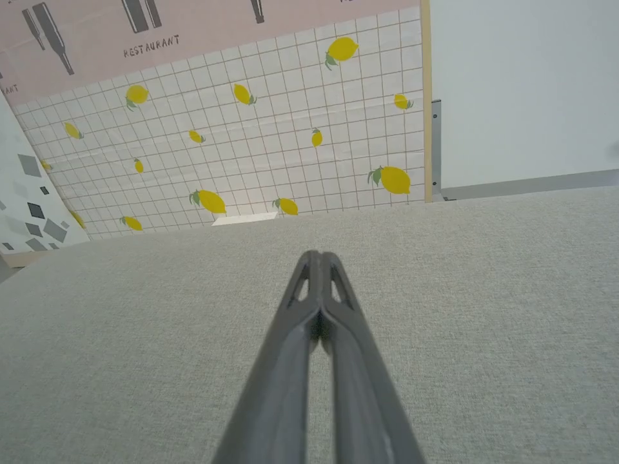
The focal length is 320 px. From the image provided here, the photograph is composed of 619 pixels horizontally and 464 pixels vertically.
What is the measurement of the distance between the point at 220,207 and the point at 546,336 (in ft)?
3.157

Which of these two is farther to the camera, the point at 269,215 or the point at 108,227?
the point at 108,227

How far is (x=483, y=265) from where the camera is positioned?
285 mm

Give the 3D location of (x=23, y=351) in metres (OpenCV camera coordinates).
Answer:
(-0.284, 0.119, 0.307)

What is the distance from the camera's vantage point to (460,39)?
862 millimetres

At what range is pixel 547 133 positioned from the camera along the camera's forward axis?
3.099ft

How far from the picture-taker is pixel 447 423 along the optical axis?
0.590 ft

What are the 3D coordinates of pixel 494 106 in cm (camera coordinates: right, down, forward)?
(54.6, -37.1, 93.0)

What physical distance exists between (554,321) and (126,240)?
22.37 inches

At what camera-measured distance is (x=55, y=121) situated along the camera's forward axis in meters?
0.977

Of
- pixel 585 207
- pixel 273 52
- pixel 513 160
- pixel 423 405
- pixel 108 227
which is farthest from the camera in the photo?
pixel 108 227

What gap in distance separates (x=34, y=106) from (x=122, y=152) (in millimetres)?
303

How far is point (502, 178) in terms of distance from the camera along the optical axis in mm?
1033

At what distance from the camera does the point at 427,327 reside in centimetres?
23.7

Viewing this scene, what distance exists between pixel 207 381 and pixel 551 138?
1.145m

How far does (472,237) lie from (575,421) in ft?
0.618

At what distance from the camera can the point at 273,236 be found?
0.415 meters

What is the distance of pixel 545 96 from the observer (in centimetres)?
89.7

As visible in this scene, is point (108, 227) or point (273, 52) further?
point (108, 227)

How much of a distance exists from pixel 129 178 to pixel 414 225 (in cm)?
100.0

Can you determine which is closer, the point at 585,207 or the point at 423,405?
the point at 423,405

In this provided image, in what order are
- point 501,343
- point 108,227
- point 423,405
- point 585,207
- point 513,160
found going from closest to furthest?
point 423,405, point 501,343, point 585,207, point 513,160, point 108,227

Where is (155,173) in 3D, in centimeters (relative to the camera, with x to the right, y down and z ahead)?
(-49.3, -18.9, 102.1)
